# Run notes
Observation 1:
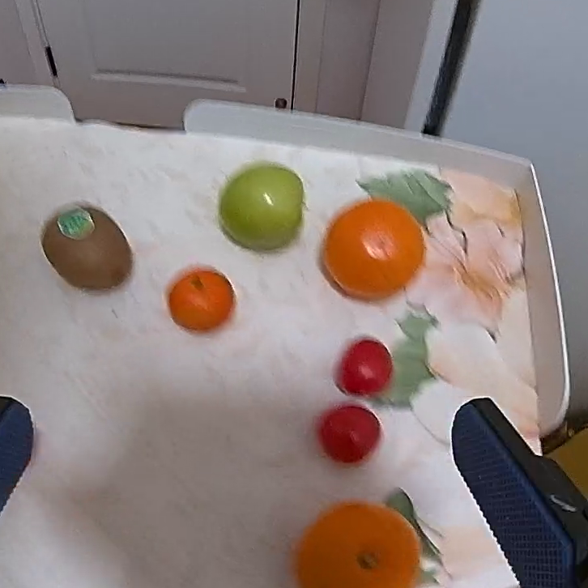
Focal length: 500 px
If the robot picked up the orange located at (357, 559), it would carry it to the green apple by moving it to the left in the frame.
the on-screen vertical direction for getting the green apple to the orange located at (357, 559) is down
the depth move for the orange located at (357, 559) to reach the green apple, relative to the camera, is farther
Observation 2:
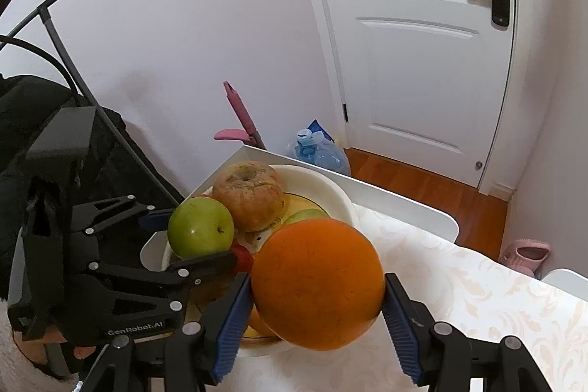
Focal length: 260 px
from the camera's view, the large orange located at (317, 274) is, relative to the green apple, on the right.
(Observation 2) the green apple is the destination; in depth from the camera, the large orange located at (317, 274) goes farther
